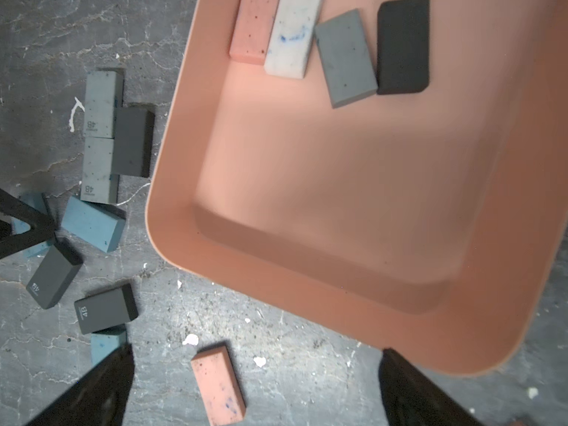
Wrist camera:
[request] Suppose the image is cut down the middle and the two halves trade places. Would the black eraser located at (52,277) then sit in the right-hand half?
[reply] yes
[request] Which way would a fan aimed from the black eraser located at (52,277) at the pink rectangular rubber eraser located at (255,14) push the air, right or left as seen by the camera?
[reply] right
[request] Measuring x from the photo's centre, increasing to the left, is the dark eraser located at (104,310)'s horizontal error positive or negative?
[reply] positive
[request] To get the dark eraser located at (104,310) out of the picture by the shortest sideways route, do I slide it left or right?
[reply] left
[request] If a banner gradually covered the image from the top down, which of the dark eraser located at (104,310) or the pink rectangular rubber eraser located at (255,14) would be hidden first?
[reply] the pink rectangular rubber eraser
